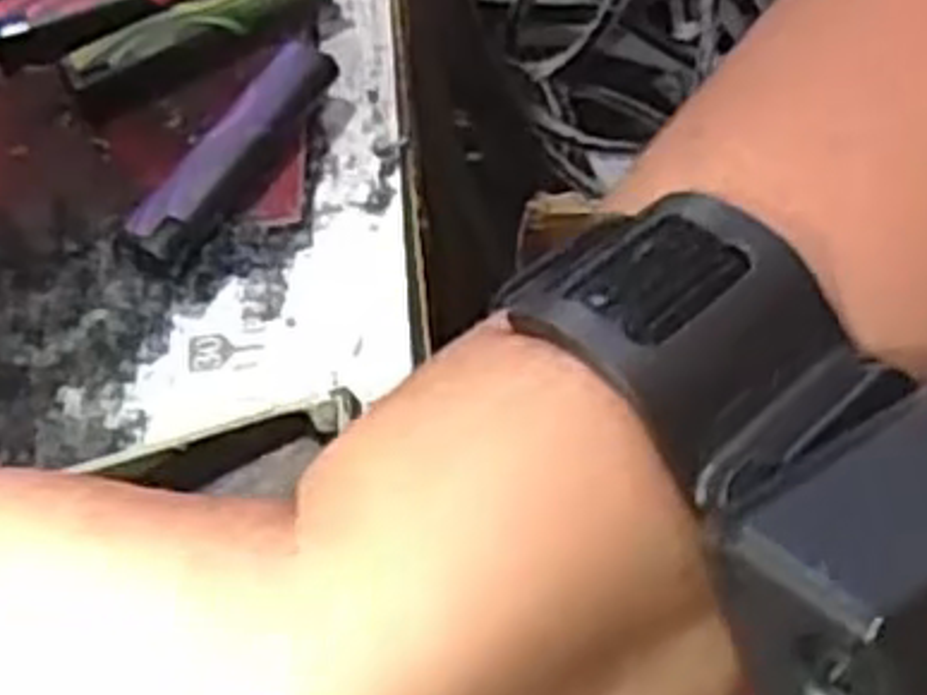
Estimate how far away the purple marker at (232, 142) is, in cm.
37.6
